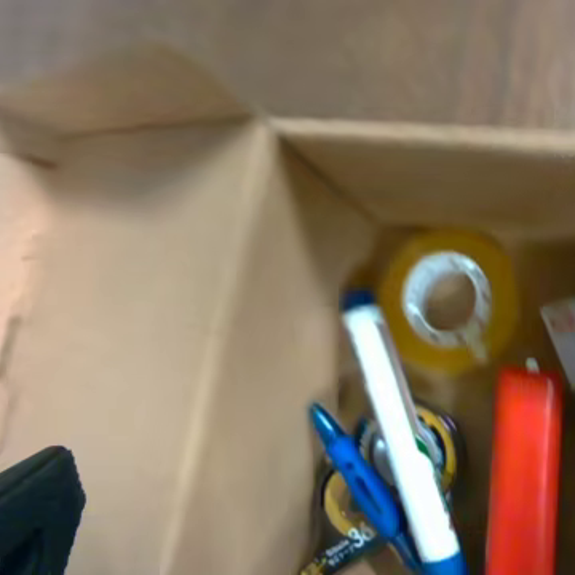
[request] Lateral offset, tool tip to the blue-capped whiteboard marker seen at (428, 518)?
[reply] 3.2 centimetres right
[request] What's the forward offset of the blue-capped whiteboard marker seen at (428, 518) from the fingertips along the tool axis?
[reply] around 5.7 centimetres
